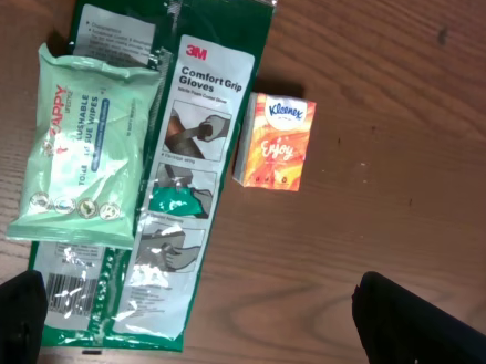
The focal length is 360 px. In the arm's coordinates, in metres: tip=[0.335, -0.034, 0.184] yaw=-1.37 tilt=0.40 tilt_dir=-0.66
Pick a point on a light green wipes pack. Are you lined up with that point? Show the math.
Light green wipes pack: pixel (95, 96)
Going straight down, the gripper lands at: (125, 169)
Gap right in the picture ≈ -0.019 m
Gap up in the picture ≈ 0.049 m
Picture right, in the arm's axes = (cos(yaw), sin(yaw)) = (cos(-1.37), sin(-1.37)) = (0.199, -0.980)
Picture up, in the arm's axes = (-sin(yaw), cos(yaw)) = (0.980, 0.199)
Move = gap right × picture right + gap up × picture up = -0.019 × (0.199, -0.980) + 0.049 × (0.980, 0.199) = (0.044, 0.028) m
Target = tip + move = (0.335, -0.034) + (0.044, 0.028) = (0.379, -0.006) m
Length of the move = √(0.044² + 0.028²) = 0.052 m
Lined up (within 0.02 m)? 0.052 ≥ 0.02, so no
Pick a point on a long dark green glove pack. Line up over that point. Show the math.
Long dark green glove pack: pixel (166, 20)
Going straight down, the gripper lands at: (125, 169)
Gap right in the picture ≈ 0.032 m
Gap up in the picture ≈ 0.102 m
Picture right, in the arm's axes = (cos(yaw), sin(yaw)) = (cos(-1.37), sin(-1.37)) = (0.199, -0.980)
Picture up, in the arm's axes = (-sin(yaw), cos(yaw)) = (0.980, 0.199)
Move = gap right × picture right + gap up × picture up = 0.032 × (0.199, -0.980) + 0.102 × (0.980, 0.199) = (0.106, -0.011) m
Target = tip + move = (0.335, -0.034) + (0.106, -0.011) = (0.441, -0.045) m
Length of the move = √(0.106² + (-0.011)²) = 0.107 m
Lined up before the move (within 0.02 m)? 0.107 ≥ 0.02, so no
